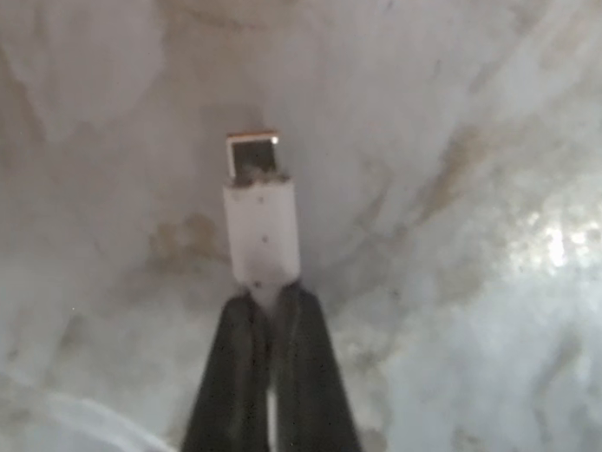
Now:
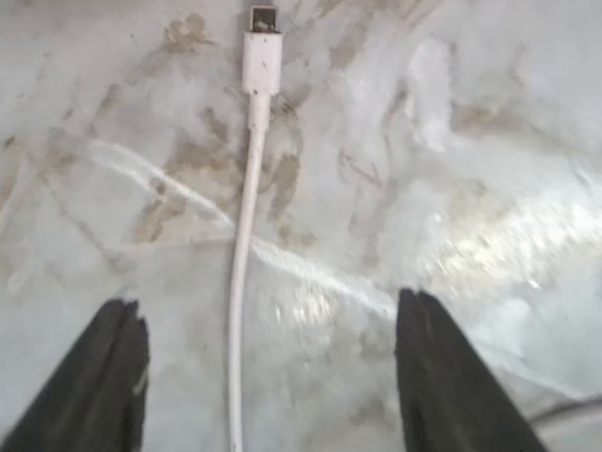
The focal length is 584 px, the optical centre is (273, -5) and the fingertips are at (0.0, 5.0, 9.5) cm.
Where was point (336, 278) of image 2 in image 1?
out of view
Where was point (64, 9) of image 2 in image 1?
out of view
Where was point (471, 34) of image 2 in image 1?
out of view
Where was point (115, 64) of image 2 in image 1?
[75, 287]
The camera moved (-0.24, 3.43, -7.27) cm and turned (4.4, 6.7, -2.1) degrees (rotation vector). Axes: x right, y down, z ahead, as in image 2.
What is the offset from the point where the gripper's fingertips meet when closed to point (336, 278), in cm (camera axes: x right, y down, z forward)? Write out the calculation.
Same point in image 1: out of view, so can't triangulate
Estimated depth ≈ 17.4 cm
Right of the camera ≈ 1.9 cm
Down from the camera ≈ 7.9 cm
From the fingertips = (right, down, depth) − fingertips = (1.9, 7.9, 17.4) − (0.0, 5.0, 9.5) = (1.9, 2.9, 7.9) cm
Between the fingers? no
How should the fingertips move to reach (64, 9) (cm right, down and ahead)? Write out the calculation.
Same point in image 1: out of view, so can't triangulate
Estimated depth ≈ 16.2 cm
Right of the camera = (x − centre x) × depth ÷ focal length = (64 − 273) × 16.2 ÷ 584 = -5.8 cm
Down from the camera = (y − centre y) × depth ÷ focal length = (9 − (-5)) × 16.2 ÷ 584 = 0.4 cm
From the fingertips = (right, down, depth) − fingertips = (-5.8, 0.4, 16.2) − (0.0, 5.0, 9.5) = (-5.8, -4.6, 6.7) cm
Between the fingers? no
